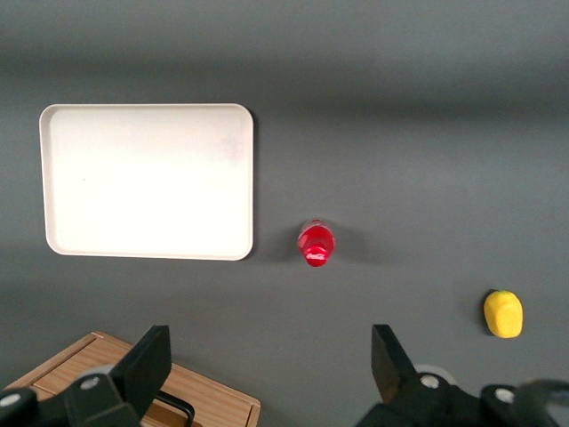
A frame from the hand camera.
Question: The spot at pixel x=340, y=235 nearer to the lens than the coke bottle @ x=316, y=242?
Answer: no

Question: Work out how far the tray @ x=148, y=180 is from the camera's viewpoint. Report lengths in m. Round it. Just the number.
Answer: 0.60

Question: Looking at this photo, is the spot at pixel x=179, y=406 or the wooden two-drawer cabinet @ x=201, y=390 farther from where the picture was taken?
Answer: wooden two-drawer cabinet @ x=201, y=390

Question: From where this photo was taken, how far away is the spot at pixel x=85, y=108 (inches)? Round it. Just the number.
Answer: 23

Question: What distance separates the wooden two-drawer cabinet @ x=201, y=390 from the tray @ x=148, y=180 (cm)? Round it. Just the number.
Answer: 38

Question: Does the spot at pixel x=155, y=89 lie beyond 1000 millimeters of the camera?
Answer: no

